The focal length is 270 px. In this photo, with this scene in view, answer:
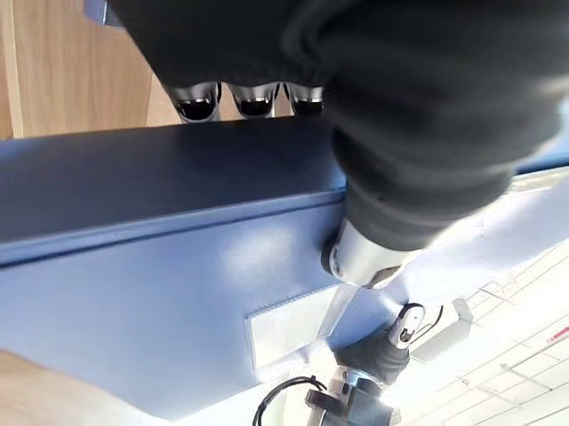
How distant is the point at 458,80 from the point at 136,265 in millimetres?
95

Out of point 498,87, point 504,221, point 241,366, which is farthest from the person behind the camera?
point 241,366

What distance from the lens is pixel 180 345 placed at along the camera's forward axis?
15.3 centimetres

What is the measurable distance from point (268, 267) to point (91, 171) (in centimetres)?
7.1

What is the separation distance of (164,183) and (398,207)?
0.069 m

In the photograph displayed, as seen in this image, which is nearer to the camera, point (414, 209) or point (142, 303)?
point (414, 209)

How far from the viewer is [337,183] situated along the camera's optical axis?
0.089m

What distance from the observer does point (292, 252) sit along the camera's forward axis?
11.0 centimetres

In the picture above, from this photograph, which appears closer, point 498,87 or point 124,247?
point 498,87

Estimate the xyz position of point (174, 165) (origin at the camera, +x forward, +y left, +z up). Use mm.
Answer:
(90, 40, 19)

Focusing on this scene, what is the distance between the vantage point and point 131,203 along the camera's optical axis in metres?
0.080

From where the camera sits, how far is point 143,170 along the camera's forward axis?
0.088 metres

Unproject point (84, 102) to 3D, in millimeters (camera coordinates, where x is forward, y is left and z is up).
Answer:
(514, 397, 226)

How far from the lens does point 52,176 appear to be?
8.7 centimetres

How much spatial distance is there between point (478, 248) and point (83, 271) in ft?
0.725

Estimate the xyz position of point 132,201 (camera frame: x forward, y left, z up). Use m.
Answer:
(0.080, 0.048, 0.006)

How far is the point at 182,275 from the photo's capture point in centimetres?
10.1

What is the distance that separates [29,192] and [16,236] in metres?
0.018

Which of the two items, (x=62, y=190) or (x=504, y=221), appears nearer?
(x=62, y=190)

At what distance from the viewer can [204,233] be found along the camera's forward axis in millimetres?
86

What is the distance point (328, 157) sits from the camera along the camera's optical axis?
9.5 centimetres

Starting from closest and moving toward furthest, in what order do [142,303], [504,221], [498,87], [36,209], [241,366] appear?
1. [498,87]
2. [36,209]
3. [142,303]
4. [504,221]
5. [241,366]

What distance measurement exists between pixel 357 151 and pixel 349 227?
0.081ft
